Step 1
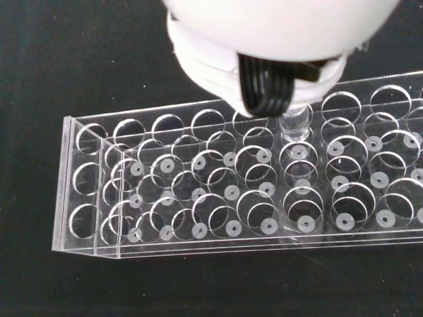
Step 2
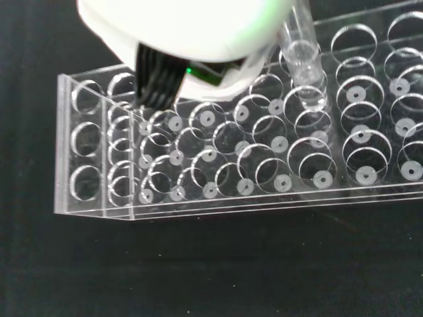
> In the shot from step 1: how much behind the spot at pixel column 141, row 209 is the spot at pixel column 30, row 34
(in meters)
0.078 meters
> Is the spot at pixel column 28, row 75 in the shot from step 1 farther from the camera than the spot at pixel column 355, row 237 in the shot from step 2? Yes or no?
Yes
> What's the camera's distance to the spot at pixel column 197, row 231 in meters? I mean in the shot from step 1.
0.277 meters
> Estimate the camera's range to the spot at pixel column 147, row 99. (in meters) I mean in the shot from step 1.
0.320 meters
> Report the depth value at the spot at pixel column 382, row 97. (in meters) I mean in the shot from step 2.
0.237 meters
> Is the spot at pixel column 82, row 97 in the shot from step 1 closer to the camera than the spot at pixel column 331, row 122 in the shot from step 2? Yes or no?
No
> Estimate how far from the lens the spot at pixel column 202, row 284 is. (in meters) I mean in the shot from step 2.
0.259 meters
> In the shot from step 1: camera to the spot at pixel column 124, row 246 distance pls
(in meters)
0.284 meters
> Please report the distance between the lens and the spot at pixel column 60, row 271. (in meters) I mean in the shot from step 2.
0.297 meters
